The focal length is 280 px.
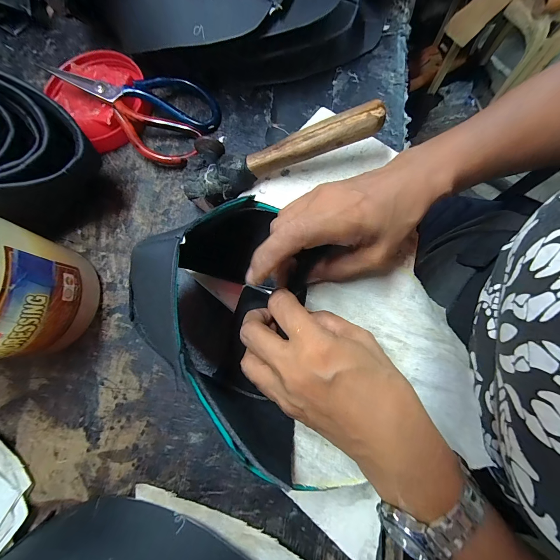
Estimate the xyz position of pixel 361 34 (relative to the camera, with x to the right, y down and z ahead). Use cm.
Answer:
(9.7, -29.2, 32.9)

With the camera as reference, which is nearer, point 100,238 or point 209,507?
point 209,507

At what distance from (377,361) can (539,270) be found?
0.104 m

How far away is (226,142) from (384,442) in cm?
31.9

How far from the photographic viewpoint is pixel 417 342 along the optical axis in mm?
224

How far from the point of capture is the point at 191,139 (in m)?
0.317

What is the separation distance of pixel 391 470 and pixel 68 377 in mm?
293

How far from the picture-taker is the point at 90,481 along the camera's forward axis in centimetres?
24.7

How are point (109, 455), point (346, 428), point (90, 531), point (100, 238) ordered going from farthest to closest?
point (100, 238), point (109, 455), point (90, 531), point (346, 428)

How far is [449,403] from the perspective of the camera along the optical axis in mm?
213

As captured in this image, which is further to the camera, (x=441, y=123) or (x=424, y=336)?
(x=441, y=123)

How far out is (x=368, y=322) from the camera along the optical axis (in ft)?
0.757

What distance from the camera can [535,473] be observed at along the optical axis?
0.138m

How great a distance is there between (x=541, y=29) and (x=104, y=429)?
1270mm

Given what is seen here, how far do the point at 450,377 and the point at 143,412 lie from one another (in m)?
0.270

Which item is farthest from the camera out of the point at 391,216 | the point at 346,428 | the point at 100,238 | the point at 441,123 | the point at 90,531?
the point at 441,123

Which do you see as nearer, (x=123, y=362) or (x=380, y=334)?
(x=380, y=334)

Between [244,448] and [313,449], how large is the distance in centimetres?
6.6

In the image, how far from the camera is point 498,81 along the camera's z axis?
1203mm

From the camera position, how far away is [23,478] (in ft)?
0.810

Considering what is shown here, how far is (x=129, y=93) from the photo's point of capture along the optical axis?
11.91 inches

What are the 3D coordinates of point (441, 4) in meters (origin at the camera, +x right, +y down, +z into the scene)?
(0.637, -1.087, 1.093)

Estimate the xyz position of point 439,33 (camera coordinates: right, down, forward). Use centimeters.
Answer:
(69.5, -107.5, 120.5)
